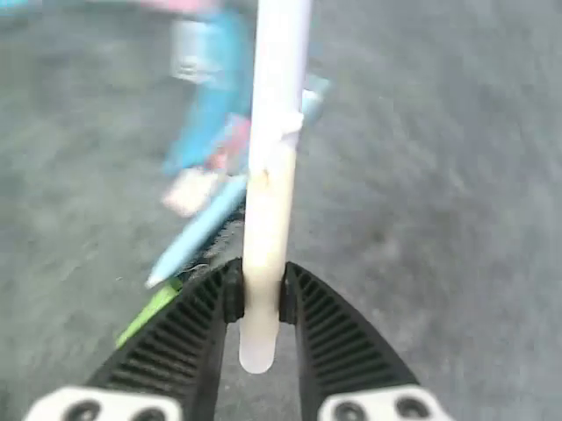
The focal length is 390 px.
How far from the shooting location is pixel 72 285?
0.21 meters

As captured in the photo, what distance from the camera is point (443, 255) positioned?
0.773 ft

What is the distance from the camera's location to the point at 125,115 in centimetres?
20.6

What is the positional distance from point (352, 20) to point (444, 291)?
0.544ft

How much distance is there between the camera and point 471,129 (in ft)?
0.77

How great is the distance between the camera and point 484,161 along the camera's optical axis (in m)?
0.24

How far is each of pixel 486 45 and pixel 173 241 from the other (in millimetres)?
213

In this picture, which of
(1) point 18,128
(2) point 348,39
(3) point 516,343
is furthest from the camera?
(3) point 516,343

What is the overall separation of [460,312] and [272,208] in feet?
0.59

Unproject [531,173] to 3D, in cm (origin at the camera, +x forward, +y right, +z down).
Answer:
(24.1, 14.7, -2.3)

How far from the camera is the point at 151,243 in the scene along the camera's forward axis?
0.21 metres

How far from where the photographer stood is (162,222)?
211 millimetres

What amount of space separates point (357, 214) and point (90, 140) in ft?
0.49

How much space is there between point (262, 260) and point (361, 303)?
0.13 meters

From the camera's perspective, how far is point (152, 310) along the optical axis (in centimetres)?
19.9

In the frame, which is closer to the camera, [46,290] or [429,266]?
[46,290]

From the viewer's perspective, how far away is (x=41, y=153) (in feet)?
0.66

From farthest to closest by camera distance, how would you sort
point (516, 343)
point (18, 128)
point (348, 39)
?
point (516, 343) > point (348, 39) > point (18, 128)

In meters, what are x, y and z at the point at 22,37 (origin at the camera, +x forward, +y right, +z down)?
(0.196, -0.133, -0.087)

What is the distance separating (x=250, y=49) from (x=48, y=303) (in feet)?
0.56

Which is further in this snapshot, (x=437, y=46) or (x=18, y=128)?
(x=437, y=46)

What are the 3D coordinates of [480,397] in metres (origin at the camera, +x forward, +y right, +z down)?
(0.246, 0.119, 0.116)

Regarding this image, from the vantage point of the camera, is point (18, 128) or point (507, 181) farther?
point (507, 181)
